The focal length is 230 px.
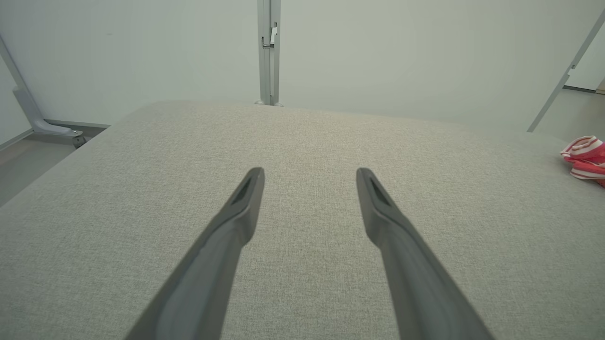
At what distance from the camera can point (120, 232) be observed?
23.7 cm

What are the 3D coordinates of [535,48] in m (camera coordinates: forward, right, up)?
(0.627, 0.674, 0.331)

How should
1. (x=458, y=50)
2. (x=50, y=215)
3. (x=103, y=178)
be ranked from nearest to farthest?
(x=50, y=215) < (x=103, y=178) < (x=458, y=50)

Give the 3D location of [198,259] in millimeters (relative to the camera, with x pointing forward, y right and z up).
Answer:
(63, -29, -27)

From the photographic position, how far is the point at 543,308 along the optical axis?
0.21m

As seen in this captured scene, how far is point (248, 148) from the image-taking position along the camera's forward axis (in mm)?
351

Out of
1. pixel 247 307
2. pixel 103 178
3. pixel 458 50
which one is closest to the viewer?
pixel 247 307

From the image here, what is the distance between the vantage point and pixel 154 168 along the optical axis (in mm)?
307

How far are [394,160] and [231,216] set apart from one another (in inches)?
12.44

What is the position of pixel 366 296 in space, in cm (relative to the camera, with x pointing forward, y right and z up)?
(20.8, 5.8, -12.2)

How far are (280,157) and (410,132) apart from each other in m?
0.27

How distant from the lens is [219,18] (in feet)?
2.17

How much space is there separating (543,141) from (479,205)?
1.249ft

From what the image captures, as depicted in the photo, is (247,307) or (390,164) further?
(390,164)

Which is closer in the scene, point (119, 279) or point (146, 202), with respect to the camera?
point (119, 279)

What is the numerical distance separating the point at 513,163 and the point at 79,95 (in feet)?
4.18

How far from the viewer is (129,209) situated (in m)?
0.26

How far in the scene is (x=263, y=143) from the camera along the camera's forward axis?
14.24 inches

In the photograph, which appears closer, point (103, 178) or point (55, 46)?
point (103, 178)

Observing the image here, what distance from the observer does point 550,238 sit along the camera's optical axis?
0.26 meters

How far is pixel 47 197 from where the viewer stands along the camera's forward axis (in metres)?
0.27

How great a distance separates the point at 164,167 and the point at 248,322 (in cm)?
22.4

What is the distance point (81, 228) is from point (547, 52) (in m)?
1.10
